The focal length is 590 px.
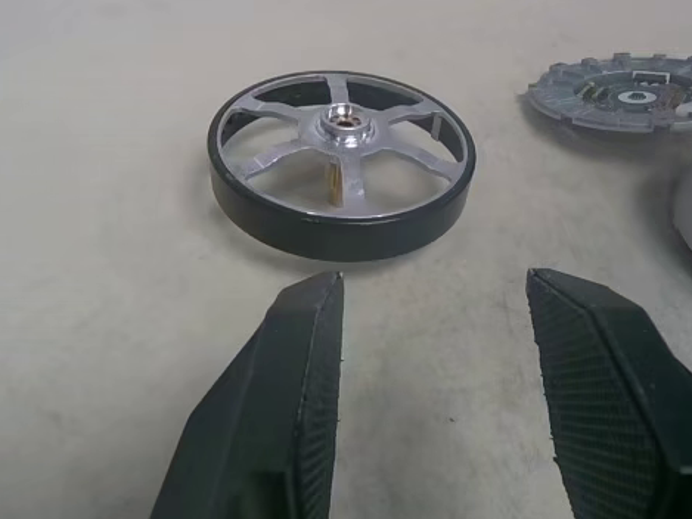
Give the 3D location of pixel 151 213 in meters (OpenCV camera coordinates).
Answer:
(-0.060, -0.014, 0.183)

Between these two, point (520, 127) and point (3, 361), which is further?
point (520, 127)

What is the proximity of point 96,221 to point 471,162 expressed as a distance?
0.114m

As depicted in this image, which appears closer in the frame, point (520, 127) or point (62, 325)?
point (62, 325)

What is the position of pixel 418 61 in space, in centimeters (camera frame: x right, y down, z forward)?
(3.3, -9.2, 26.5)

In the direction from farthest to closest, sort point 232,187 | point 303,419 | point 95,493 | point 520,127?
point 520,127
point 232,187
point 95,493
point 303,419

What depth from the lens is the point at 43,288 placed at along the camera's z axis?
6.30 inches

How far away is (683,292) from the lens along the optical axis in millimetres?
180

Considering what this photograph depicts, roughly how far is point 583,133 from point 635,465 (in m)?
0.196

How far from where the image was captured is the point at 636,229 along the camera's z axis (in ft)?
0.647

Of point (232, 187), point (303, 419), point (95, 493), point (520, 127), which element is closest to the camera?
point (303, 419)

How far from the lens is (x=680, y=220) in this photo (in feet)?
0.620

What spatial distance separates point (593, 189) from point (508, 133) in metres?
0.041

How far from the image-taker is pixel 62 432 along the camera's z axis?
13.4cm

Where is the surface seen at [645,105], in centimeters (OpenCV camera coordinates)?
(12.0, -6.2, 22.5)

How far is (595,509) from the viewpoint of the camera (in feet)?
0.245

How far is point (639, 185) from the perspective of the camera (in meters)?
0.213

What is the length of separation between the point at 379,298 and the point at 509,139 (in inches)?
3.94

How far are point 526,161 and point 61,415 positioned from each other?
172 mm

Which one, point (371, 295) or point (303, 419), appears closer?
point (303, 419)

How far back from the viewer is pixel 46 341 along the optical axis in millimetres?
149

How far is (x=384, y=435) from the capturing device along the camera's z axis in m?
0.137

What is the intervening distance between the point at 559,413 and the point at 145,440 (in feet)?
0.300
